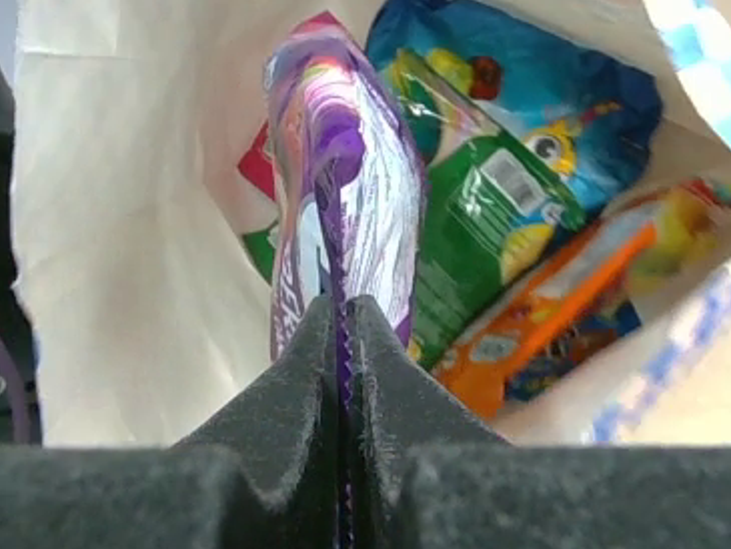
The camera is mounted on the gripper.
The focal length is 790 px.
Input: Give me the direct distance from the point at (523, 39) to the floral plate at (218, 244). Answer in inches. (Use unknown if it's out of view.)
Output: unknown
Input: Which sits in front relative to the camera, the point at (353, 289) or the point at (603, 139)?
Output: point at (353, 289)
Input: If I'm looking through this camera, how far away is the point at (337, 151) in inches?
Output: 6.0
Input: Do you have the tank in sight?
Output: No.
